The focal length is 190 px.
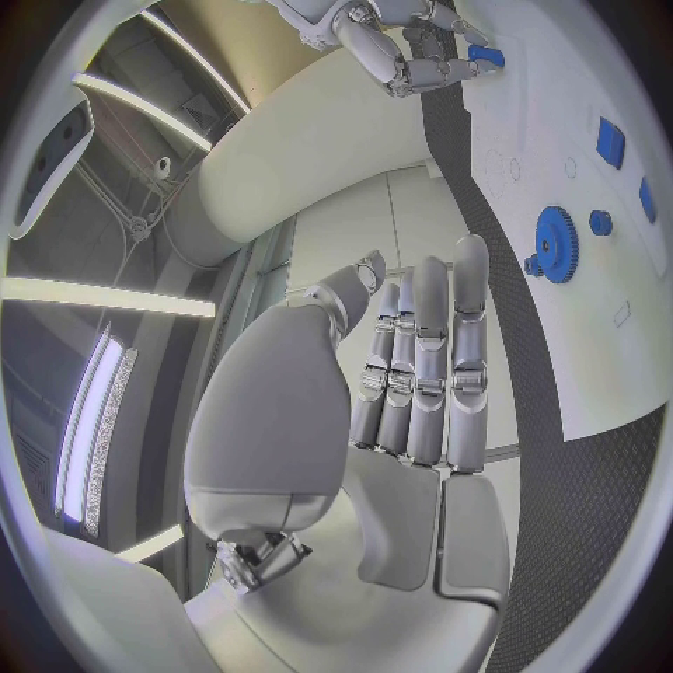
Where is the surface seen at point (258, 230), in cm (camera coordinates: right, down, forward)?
(-65.8, -69.7, 137.5)

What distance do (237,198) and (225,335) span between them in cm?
93.9

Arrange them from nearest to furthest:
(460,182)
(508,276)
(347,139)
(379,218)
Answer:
(508,276) → (460,182) → (347,139) → (379,218)

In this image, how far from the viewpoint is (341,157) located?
955 millimetres

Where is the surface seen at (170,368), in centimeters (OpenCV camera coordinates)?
(-133.4, 19.1, 114.7)

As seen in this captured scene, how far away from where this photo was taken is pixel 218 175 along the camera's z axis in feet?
3.19

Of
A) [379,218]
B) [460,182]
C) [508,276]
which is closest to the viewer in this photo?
[508,276]

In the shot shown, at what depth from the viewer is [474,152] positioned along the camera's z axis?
21.1cm

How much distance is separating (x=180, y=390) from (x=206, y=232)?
3.442 ft

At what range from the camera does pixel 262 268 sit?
2105mm

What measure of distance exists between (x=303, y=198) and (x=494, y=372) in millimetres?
1393

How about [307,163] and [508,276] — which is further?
[307,163]

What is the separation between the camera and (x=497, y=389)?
2.109ft

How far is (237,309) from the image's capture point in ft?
5.63

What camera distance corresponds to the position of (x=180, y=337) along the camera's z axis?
49.58 inches

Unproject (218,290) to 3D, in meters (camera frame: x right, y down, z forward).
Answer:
(-1.160, -0.358, 1.582)

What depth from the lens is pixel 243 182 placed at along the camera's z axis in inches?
40.28

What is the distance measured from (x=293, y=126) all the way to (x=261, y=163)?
0.28 metres

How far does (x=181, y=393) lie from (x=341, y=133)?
1782 millimetres

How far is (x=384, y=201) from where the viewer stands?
1.28 meters

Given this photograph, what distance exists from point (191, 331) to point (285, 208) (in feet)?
3.76

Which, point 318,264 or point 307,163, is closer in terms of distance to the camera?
point 307,163

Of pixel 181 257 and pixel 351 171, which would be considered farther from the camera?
pixel 181 257
